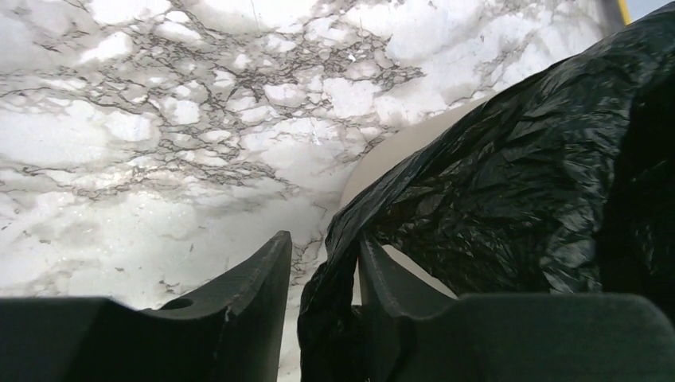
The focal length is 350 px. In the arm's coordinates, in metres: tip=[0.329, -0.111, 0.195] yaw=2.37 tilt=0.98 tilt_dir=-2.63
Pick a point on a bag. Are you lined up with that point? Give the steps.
Bag: at (526, 207)
Going straight down, the gripper lands at: (253, 224)
Error right in the image: about 0.053 m
Error up in the image: about 0.013 m
Image right, in the arm's axes = (cos(yaw), sin(yaw)) = (cos(2.37), sin(2.37)) = (-0.717, 0.697)
Image up, in the arm's axes = (-sin(yaw), cos(yaw)) = (-0.697, -0.717)
Move = error right * image right + error up * image up = 0.053 * (-0.717, 0.697) + 0.013 * (-0.697, -0.717) = (-0.047, 0.028) m
Target = tip + move = (0.329, -0.111) + (-0.047, 0.028) = (0.282, -0.083) m
Distance to move = sqrt((-0.047)^2 + 0.028^2) = 0.055 m
Lined up (within 0.02 m)? 0.055 >= 0.02, so no
